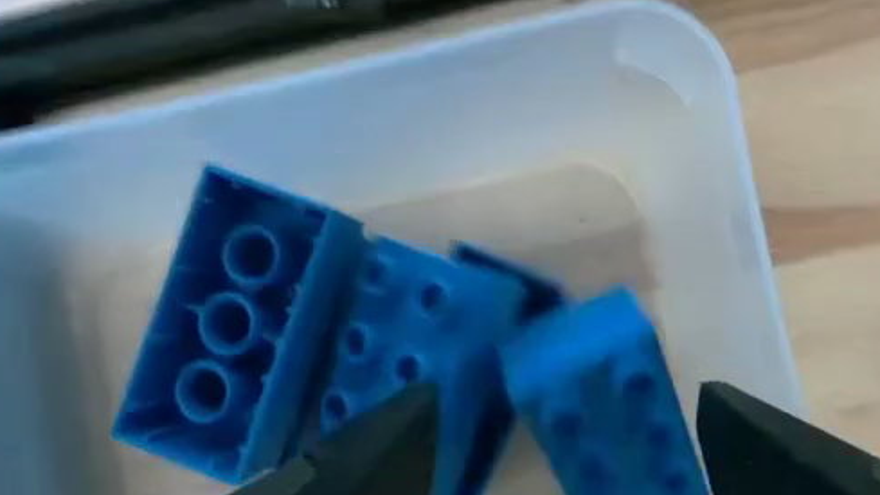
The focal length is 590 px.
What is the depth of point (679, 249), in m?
0.168
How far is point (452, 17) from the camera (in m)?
0.173
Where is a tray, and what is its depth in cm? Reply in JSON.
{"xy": [702, 195], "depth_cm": 16.8}
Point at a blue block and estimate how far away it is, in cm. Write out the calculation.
Pixel: (603, 422)
Endpoints: (547, 457), (675, 395)
Apparent size = √((675 - 547)² + (457 - 395)²) = 142 px
Physical size ≈ 2.9 cm
Depth = focal length · physical size / apparent size = 590 · 2.9 / 142 = 12.0 cm
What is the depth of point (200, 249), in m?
0.127
